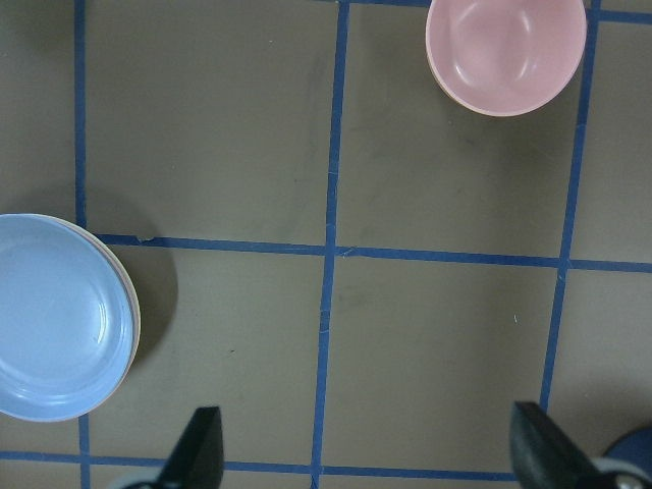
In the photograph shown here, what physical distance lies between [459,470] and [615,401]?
0.593 ft

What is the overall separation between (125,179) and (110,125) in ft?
0.17

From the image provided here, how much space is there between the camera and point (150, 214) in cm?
46.5

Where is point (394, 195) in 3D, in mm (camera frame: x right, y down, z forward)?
(65, -49, 466)

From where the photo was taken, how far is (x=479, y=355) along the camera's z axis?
1.609ft

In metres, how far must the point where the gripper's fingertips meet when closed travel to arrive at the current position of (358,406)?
0.36

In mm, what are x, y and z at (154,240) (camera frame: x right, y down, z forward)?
(-172, -4, 469)

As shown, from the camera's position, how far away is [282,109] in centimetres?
45.2

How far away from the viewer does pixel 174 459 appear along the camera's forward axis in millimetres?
115

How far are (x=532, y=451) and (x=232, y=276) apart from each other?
1.243 feet

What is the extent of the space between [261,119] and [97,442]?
14.92 inches

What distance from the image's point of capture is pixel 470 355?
0.49m

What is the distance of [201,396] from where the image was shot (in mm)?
494

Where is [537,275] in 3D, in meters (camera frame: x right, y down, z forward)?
(0.210, 0.031, 0.476)

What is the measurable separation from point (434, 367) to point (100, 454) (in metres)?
0.37

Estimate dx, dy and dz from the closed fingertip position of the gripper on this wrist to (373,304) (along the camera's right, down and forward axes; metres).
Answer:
(0.034, 0.003, 0.322)

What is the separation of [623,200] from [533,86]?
153 millimetres

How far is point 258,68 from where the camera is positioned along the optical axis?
1.464 feet

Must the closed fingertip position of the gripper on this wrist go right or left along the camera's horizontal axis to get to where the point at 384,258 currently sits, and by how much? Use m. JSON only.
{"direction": "right", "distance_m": 0.045}

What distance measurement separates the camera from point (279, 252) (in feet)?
1.55

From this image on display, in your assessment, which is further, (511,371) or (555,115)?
(511,371)

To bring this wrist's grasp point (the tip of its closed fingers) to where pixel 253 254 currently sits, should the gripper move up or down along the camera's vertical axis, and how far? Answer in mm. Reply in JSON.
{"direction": "up", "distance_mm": 48}

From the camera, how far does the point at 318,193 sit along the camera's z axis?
1.525 ft

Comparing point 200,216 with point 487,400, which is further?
point 487,400
